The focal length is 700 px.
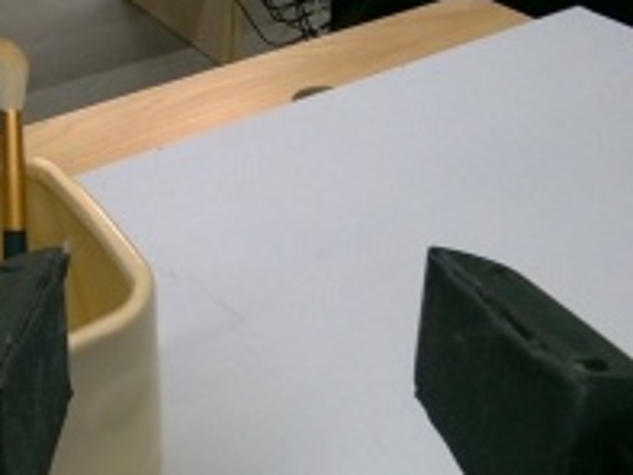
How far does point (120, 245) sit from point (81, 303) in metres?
0.04

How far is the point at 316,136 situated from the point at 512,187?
0.11 meters

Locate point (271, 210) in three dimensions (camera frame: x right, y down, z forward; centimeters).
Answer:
(-2.5, -1.4, 37.3)

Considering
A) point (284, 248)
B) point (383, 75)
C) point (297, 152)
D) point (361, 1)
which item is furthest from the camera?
point (361, 1)

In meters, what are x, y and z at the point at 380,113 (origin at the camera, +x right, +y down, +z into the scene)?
(0.037, -0.078, 0.461)

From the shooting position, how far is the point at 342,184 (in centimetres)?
39.8

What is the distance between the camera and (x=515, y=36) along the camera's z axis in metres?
0.57

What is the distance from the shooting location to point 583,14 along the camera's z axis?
61.6 cm

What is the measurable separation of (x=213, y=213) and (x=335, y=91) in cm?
15.6

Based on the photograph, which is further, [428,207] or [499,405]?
[428,207]

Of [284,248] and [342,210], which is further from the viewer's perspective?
[342,210]

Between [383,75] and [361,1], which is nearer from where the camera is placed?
[383,75]

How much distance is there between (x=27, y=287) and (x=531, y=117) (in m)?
0.44

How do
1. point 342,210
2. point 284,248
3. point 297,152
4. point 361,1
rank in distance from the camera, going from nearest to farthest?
point 284,248, point 342,210, point 297,152, point 361,1

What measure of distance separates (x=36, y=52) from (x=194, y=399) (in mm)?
1658

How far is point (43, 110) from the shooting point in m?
1.51

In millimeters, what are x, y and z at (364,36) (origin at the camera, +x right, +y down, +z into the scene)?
(35, -164, 594)

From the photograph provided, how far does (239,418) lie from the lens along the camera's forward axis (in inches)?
10.70

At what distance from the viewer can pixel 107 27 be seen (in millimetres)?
1844

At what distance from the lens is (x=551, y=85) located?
0.52 m

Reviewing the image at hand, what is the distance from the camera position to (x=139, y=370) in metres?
0.17

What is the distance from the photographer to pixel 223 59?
5.824 feet
